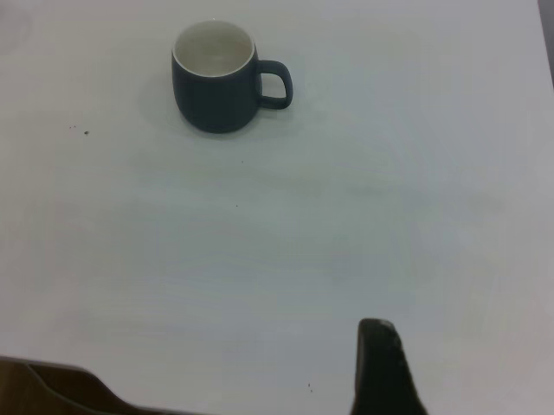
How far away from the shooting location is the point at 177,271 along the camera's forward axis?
0.493 m

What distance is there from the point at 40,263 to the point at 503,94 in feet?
1.702

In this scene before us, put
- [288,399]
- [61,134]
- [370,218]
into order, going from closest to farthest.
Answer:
[288,399] < [370,218] < [61,134]

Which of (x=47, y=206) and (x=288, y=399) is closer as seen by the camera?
(x=288, y=399)

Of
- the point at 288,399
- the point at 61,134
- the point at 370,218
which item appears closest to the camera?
the point at 288,399

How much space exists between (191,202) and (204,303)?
0.108m

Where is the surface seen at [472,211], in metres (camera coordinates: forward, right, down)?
(0.525, 0.198, -0.001)

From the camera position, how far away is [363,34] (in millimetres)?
642

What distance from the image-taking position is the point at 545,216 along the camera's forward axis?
52.3 centimetres

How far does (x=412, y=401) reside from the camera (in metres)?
0.086

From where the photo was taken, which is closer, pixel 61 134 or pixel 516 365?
pixel 516 365

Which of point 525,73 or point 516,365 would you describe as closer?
point 516,365

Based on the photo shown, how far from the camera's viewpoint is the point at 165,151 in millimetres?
557

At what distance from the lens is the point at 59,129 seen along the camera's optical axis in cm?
57.0

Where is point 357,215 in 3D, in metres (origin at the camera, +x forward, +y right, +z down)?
(0.522, 0.085, 0.004)

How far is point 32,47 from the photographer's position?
627mm

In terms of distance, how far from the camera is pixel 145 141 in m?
0.564

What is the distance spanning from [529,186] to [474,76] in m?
0.150

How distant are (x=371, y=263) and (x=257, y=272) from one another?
108 mm

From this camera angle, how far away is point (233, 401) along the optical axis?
0.438 meters

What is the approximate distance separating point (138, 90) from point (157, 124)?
0.055 meters

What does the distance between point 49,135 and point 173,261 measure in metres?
0.205

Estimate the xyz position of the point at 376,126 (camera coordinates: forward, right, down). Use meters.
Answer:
(0.575, 0.113, -0.093)
